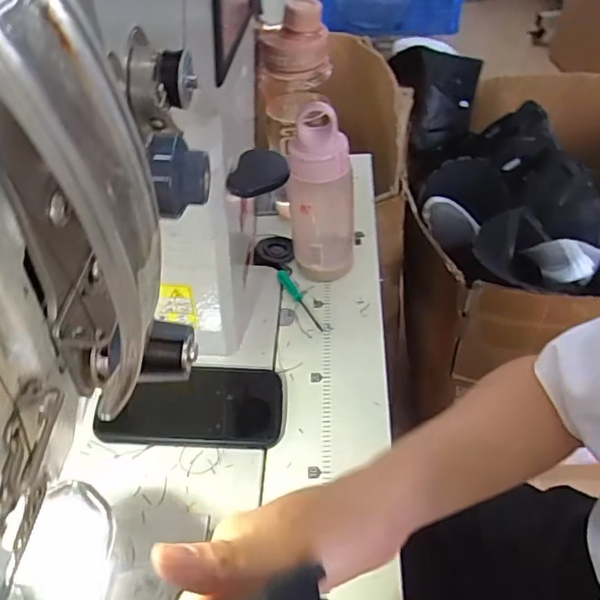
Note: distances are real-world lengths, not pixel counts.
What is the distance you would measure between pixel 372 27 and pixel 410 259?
1858mm

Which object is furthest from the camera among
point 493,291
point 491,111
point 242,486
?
point 491,111

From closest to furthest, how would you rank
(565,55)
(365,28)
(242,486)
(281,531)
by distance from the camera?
(281,531) → (242,486) → (565,55) → (365,28)

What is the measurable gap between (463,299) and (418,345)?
31.7cm

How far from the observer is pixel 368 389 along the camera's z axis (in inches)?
20.30

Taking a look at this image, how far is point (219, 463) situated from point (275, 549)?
0.824 feet

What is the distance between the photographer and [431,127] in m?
1.088

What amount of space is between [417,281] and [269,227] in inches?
17.22

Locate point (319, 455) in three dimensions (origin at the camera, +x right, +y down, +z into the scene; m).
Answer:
(0.018, 0.138, 0.472)

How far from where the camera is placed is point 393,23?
2.463 metres

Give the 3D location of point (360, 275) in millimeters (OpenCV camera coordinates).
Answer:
(70, -28, 619)

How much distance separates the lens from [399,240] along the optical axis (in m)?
0.878

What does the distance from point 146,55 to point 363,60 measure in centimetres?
106.4

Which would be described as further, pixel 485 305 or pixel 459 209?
pixel 459 209

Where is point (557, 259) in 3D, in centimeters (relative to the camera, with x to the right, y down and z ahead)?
(37.6, -6.0, 77.5)

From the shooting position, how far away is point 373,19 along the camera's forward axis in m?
2.400

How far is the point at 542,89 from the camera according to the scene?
45.20 inches

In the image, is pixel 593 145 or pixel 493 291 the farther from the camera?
pixel 593 145

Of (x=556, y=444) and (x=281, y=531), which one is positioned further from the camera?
(x=556, y=444)

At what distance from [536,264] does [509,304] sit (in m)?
0.082

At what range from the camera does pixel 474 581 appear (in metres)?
0.549

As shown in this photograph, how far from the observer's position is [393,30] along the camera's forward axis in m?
2.501

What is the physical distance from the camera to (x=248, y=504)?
444 millimetres
